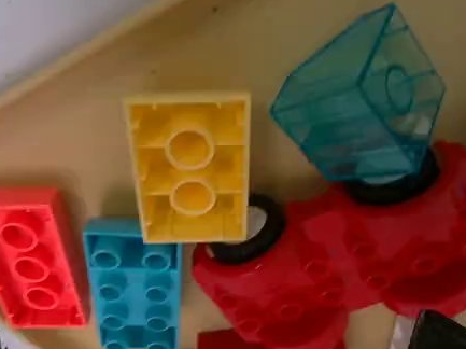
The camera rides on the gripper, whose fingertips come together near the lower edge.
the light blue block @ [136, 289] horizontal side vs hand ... Left
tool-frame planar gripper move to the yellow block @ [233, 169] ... 0.8 centimeters to the right, then 2.2 centimeters up
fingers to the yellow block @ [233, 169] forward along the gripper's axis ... 4.3 centimeters
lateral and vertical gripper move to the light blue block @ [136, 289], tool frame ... 2.5 centimeters to the left, then 2.8 centimeters down
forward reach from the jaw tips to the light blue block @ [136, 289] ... 4.9 centimeters
